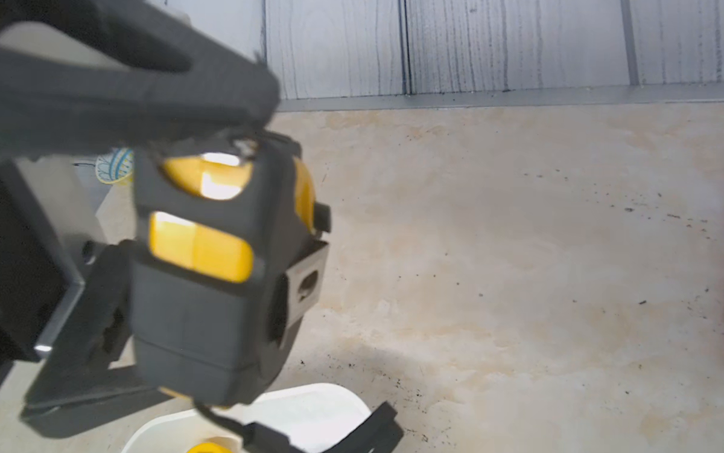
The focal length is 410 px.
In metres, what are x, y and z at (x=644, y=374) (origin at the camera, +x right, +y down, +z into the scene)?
(0.200, 0.100, 0.293)

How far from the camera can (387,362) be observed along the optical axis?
0.356 m

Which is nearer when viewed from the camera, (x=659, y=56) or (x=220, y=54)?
(x=220, y=54)

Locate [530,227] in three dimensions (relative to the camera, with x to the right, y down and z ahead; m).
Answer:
(0.150, 0.005, 0.384)

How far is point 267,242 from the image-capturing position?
79 mm

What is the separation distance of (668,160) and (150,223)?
42.5 cm

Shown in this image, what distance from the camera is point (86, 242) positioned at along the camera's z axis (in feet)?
0.426

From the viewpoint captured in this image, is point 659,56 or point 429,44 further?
point 429,44

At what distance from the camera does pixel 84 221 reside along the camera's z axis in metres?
0.128

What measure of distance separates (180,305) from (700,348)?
0.351 metres

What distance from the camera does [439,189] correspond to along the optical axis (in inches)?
17.29

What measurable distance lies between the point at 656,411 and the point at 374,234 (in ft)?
0.885

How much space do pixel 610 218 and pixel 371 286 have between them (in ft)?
0.694

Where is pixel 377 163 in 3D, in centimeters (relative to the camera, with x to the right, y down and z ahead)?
(1.6, -6.2, 48.7)

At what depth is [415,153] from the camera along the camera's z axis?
1.564 ft

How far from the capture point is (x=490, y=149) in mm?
445

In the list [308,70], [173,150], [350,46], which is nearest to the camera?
[173,150]

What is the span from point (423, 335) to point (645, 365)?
16.1cm

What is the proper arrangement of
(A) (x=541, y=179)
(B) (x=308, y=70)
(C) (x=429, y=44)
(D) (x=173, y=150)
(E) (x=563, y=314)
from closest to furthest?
1. (D) (x=173, y=150)
2. (E) (x=563, y=314)
3. (A) (x=541, y=179)
4. (C) (x=429, y=44)
5. (B) (x=308, y=70)

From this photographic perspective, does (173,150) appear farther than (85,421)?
No

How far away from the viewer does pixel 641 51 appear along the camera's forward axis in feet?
1.406

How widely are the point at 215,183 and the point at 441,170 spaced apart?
1.290 ft

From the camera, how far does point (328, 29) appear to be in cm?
52.6
